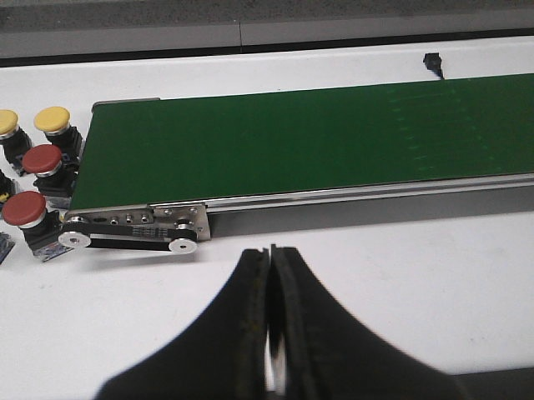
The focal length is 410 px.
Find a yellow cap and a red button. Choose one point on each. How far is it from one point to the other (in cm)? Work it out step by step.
Yellow cap: pixel (52, 118), depth ≈ 45.7 cm
Red button: pixel (22, 208), depth ≈ 38.1 cm
Offset across the image ≈ 9.6 cm
Depth offset = 45.7 − 38.1 = 7.6 cm
Straight-line distance = √(offset across the image² + depth offset²) = √(9.6² + 7.6²) = 12.2 cm
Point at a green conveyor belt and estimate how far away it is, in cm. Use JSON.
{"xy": [206, 147], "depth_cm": 43.4}
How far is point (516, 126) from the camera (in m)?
0.443
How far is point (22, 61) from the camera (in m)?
0.640
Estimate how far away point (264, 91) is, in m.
0.593
